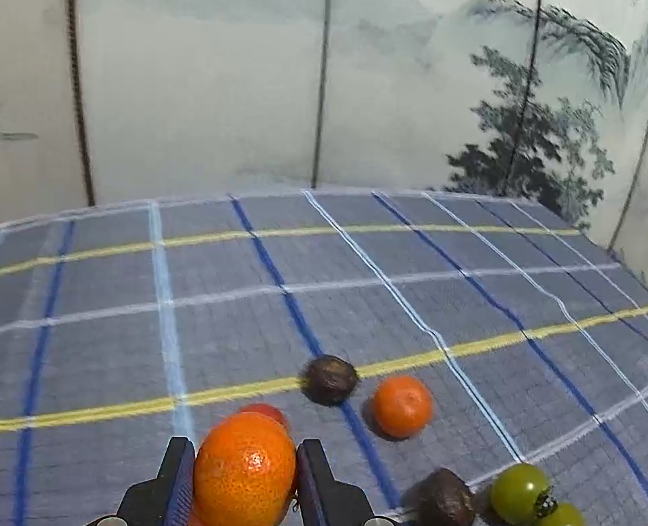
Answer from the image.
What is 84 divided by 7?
It's 12.
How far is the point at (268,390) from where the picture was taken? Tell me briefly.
Around 26.2 centimetres.
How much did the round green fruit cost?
Can't tell from the photo.
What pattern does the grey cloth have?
It has crossing blue, white and yellow lines that form a check pattern.
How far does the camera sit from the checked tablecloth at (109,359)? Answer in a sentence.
That's 26.2 centimetres.
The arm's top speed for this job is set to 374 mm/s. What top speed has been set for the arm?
The arm's top speed is set to 374 mm/s.
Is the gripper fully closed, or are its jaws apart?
The jaws are apart, with an orange fruit visible between them.
